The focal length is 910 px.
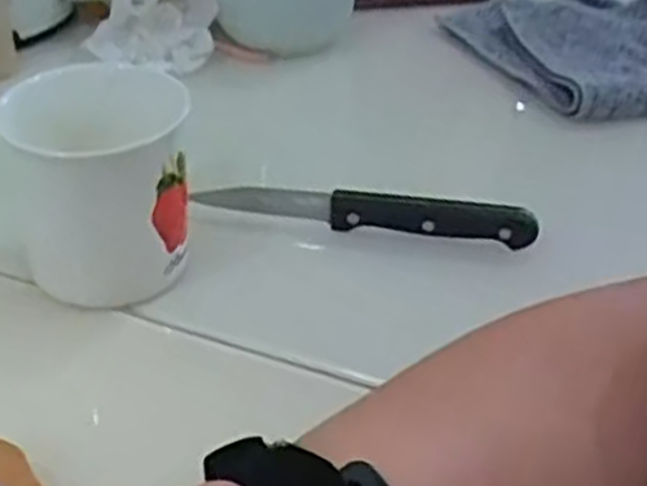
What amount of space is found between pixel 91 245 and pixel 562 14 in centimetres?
36.6

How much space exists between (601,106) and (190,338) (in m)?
0.291

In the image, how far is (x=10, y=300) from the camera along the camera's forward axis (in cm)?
42.4

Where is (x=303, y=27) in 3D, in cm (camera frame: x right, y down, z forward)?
(-1.6, -17.2, 72.3)

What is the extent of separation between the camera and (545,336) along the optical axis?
0.964 ft

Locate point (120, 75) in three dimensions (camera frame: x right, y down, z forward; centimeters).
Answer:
(-9.6, -7.9, 42.0)

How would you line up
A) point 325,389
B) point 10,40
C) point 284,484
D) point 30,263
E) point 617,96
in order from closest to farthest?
1. point 284,484
2. point 325,389
3. point 617,96
4. point 10,40
5. point 30,263

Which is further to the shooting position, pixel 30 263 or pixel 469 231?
pixel 30 263

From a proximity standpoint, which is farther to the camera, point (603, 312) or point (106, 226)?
point (106, 226)

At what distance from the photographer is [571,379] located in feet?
0.921

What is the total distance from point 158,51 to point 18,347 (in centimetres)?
25.8

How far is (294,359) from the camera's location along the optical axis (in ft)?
1.279

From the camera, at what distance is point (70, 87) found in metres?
0.416

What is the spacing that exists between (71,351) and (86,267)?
24.6 centimetres

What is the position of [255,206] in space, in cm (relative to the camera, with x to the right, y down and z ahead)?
(-3.5, -1.8, 46.2)

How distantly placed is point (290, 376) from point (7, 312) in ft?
0.479

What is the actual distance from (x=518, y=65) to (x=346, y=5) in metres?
0.148

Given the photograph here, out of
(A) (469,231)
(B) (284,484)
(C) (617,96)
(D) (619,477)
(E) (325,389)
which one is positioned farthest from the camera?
(C) (617,96)

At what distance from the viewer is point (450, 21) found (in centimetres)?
65.8

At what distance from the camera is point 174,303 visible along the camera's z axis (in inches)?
16.29

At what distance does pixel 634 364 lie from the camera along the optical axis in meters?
0.286

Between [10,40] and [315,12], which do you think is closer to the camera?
[10,40]

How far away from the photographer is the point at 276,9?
2.369ft
